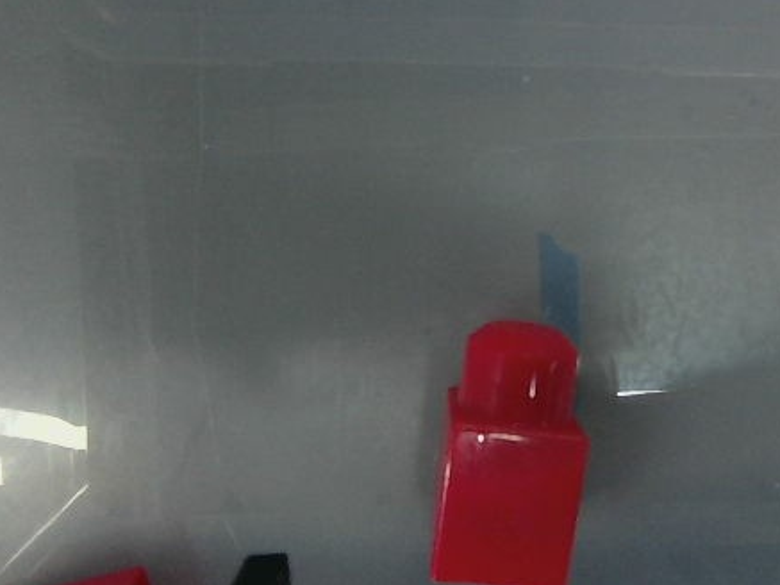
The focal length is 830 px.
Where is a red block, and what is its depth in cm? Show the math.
Position in the image: (514, 464)
Edge pixels: (447, 447), (586, 463)
Span in the image = sqrt((586 - 447)^2 + (463 - 447)^2) = 140 px
Real span ≈ 3.1 cm
Depth = focal length * real span / span in the image = 830 * 3.1 / 140 = 18.4 cm
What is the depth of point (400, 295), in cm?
20.9
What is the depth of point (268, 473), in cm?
21.2
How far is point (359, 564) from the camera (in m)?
0.218
